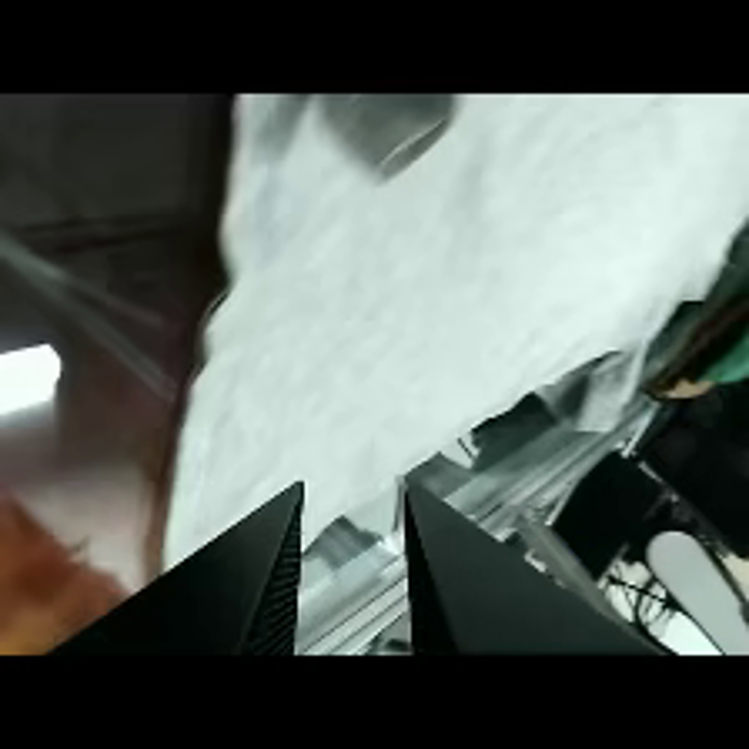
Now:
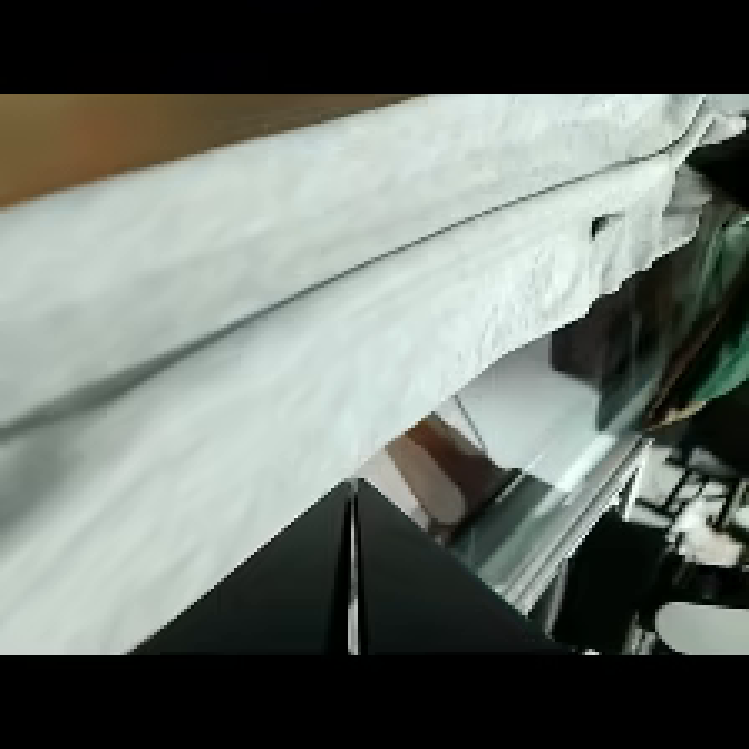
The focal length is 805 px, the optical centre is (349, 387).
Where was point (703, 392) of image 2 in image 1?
[712, 374]
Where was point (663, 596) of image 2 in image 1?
[656, 533]
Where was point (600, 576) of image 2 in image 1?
[599, 504]
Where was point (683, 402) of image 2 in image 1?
[694, 378]
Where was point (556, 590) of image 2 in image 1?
[557, 507]
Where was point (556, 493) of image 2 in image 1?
[590, 409]
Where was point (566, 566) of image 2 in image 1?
[573, 486]
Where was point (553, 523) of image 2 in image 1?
[575, 440]
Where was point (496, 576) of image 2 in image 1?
[524, 466]
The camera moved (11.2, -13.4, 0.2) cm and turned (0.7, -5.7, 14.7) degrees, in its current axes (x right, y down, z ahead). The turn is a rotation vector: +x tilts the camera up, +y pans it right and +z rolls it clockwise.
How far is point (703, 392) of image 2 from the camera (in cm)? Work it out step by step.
Match in image 1: (712, 374)
Lens distortion: small
With the camera's turn undone = (712, 374) rotated by (-0.7, 5.7, -14.7) degrees = (797, 276)
Shift in y = 276 - 392 = -116 px
Pixels from centre = 276 - 387 = -111 px
Depth = (focal length * move down - pixels from centre * move ahead) / shift = (805 * (-13.4) - (-111) * 0.2) / (-116) = (-10787 - (-22.2)) / (-116) = -10764.8 / (-116) = 92.8 cm
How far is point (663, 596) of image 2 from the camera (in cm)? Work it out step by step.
Match in image 1: (656, 533)
Lens distortion: small
With the camera's turn undone = (656, 533) rotated by (-0.7, 5.7, -14.7) degrees = (782, 453)
Shift in y = 453 - 596 = -143 px
Pixels from centre = 453 - 387 = 66 px
Depth = (focal length * move down - pixels from centre * move ahead) / shift = (805 * (-13.4) - 66 * 0.2) / (-143) = (-10787 - 13.2) / (-143) = -10800.2 / (-143) = 75.5 cm
